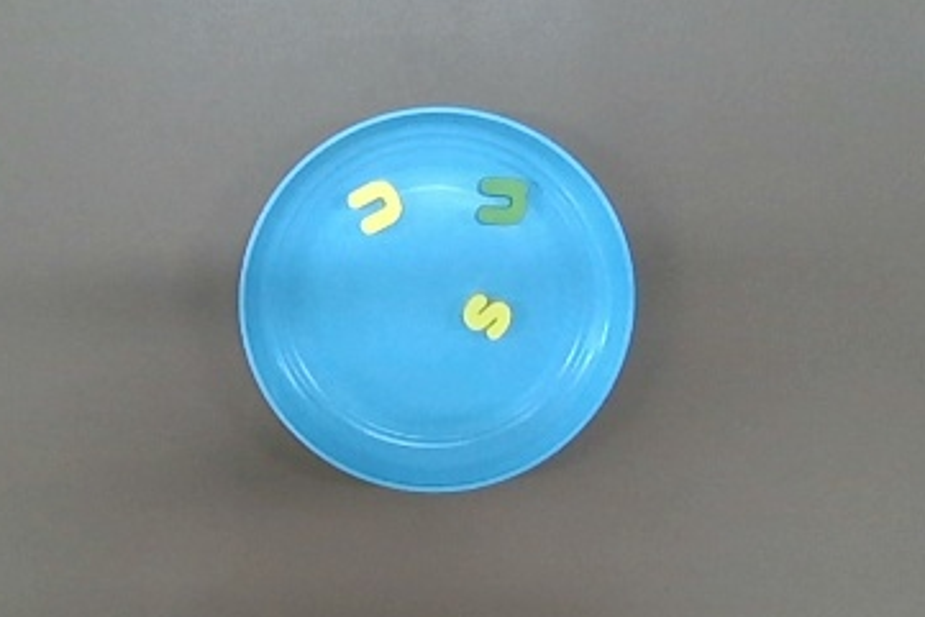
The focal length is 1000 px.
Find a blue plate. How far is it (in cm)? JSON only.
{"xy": [436, 277], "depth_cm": 51.2}
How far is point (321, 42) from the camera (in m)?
0.485
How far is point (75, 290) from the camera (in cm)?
51.7
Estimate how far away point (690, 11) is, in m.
0.483
